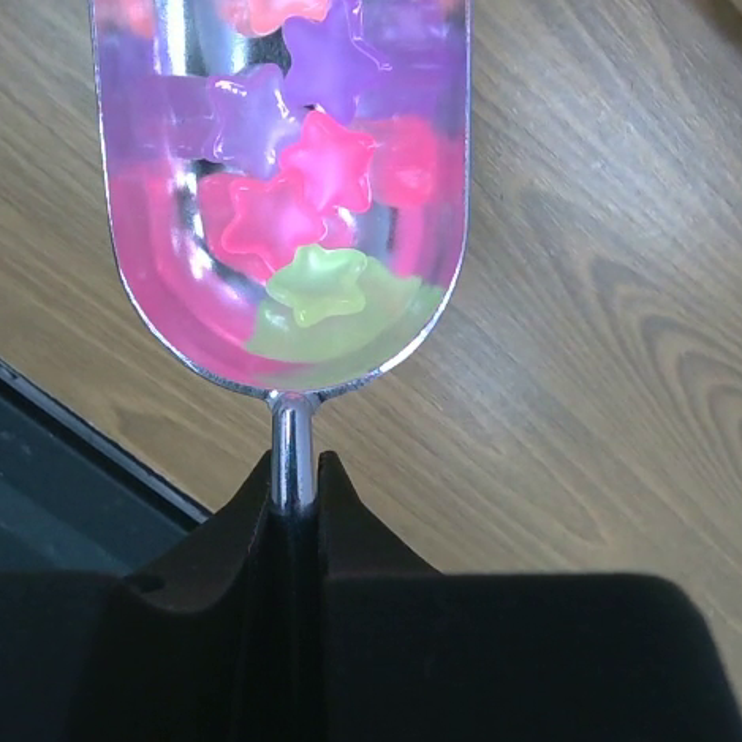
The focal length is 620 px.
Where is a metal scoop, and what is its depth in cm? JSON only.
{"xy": [285, 138], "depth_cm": 9.5}
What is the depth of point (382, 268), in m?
0.104
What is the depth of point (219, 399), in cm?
25.3
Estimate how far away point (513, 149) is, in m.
0.199
